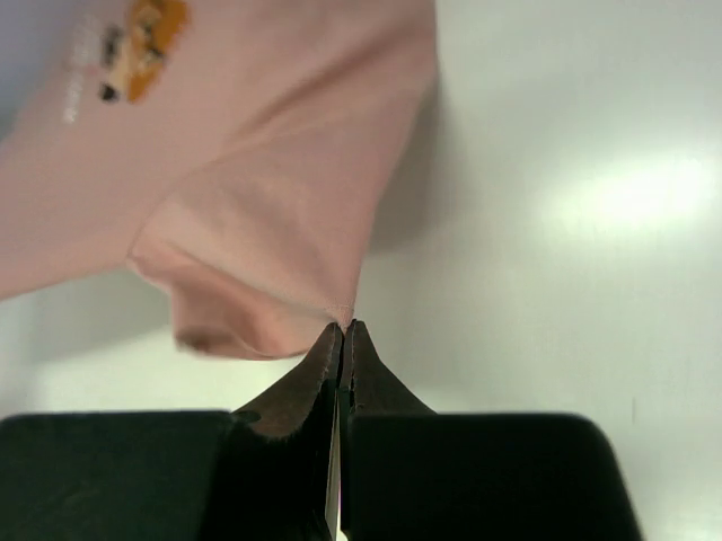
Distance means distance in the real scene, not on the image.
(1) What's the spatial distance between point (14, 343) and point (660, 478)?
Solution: 80.1 cm
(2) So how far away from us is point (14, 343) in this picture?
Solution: 65.7 cm
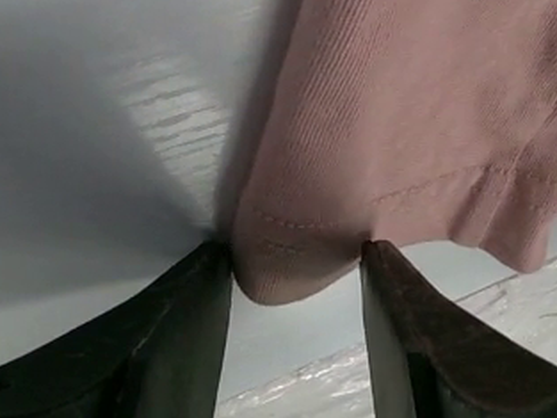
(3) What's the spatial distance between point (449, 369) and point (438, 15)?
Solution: 5.9 cm
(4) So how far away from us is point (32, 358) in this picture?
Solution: 8.6 cm
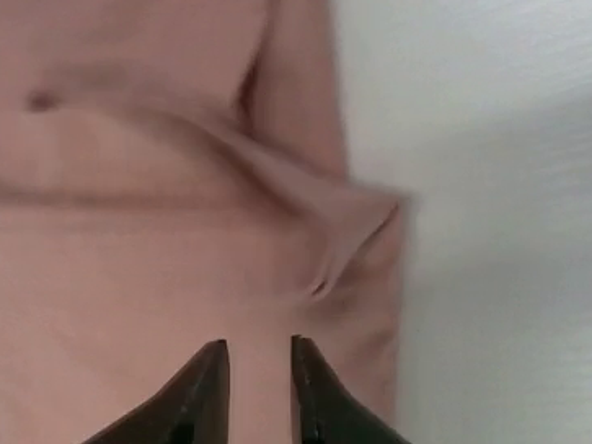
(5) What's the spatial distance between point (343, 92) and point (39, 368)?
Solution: 19.5 cm
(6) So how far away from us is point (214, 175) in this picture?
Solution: 22.6 cm
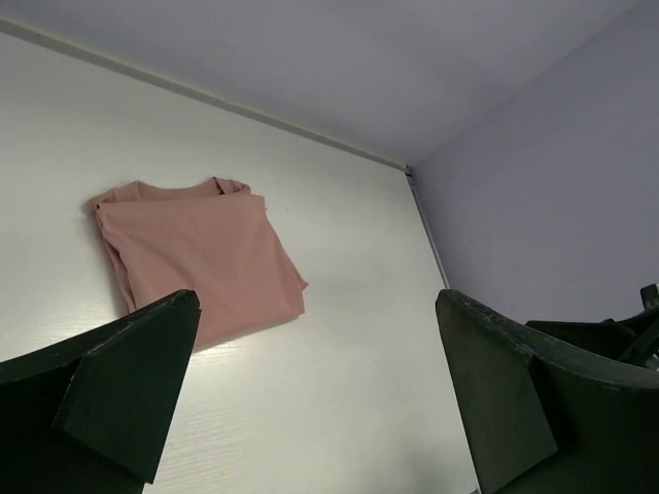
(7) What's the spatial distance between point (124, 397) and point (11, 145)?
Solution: 48.4 cm
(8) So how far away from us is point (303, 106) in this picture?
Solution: 78.1 cm
